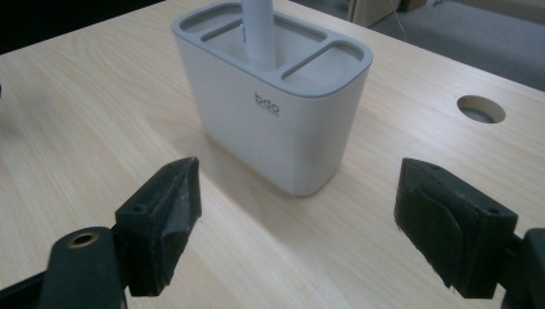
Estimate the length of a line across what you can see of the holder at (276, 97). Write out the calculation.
True span ≈ 14.2 cm
Opposite edges: (178, 49), (350, 129)
Span in the image = √((350 - 178)² + (129 - 49)²) = 190 px
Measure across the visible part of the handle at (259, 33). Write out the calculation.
True span ≈ 2.3 cm
Opposite edges: (243, 35), (274, 33)
Span in the image = √((274 - 243)² + (35 - 33)²) = 31 px
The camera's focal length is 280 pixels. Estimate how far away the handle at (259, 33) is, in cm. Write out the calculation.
Depth = focal length × true span / span in the image = 280 × 2.3 / 31 = 20.8 cm
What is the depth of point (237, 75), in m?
0.178
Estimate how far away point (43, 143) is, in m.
0.291
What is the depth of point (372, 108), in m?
0.316
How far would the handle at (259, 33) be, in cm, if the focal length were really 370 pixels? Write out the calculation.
Depth = focal length × true span / span in the image = 370 × 2.3 / 31 = 27.5 cm
